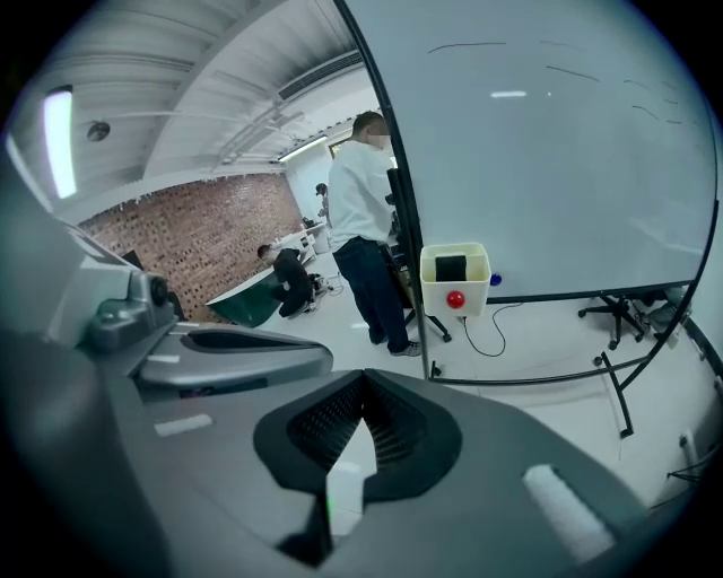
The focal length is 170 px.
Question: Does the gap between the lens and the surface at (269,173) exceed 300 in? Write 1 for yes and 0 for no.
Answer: 0

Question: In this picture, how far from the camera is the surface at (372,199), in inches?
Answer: 25.4 in.

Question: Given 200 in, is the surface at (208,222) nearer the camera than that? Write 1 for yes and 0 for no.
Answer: 1

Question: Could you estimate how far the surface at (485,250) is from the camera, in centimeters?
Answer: 30.6 cm.

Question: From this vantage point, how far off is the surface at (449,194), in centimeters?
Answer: 27.3 cm.

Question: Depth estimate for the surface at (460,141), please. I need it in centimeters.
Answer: 21.2 cm.

